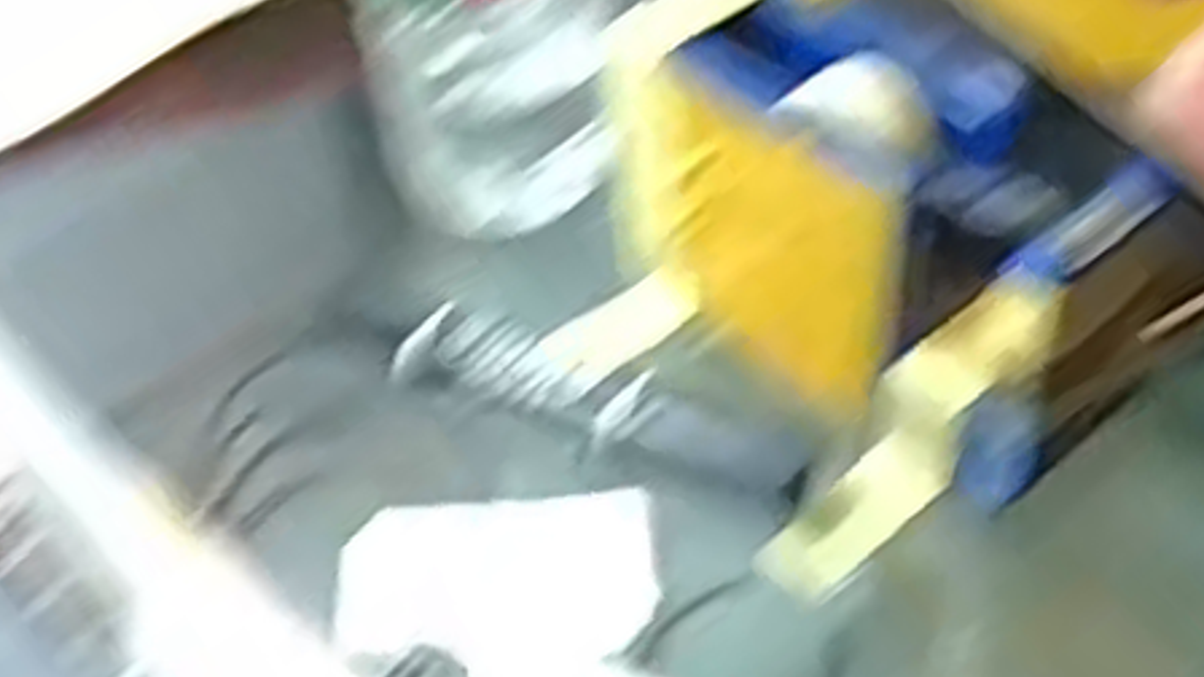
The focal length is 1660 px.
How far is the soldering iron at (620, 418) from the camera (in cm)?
41.6
